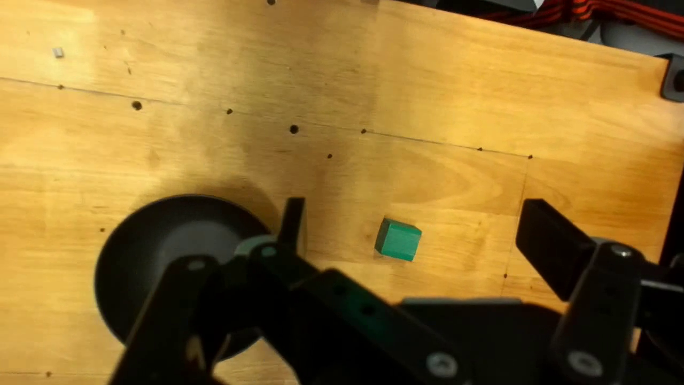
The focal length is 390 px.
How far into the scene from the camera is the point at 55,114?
42.7 cm

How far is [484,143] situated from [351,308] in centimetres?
48.5

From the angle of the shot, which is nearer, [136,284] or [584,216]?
[136,284]

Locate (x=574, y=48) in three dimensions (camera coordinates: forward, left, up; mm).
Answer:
(532, -312, 198)

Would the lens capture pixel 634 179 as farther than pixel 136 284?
Yes

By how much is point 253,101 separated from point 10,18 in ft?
0.842

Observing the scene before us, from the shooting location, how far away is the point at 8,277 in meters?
0.438

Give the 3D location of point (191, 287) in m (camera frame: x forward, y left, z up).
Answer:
(0.095, 0.037, -0.023)

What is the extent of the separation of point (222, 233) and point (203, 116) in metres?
0.137

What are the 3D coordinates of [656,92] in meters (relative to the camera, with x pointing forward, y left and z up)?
(0.566, -0.450, 0.147)

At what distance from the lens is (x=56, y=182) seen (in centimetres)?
43.5

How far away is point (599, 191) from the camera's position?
0.566 m

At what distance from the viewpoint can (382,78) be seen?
486 millimetres

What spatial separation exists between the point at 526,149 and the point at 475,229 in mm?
128

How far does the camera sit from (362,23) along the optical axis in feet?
1.555

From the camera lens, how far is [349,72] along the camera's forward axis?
47.8 cm

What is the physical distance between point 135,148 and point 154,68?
0.093 meters

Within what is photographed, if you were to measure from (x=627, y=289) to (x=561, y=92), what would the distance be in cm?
52.4

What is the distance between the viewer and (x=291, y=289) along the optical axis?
0.308ft

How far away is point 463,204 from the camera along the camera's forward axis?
0.527 m
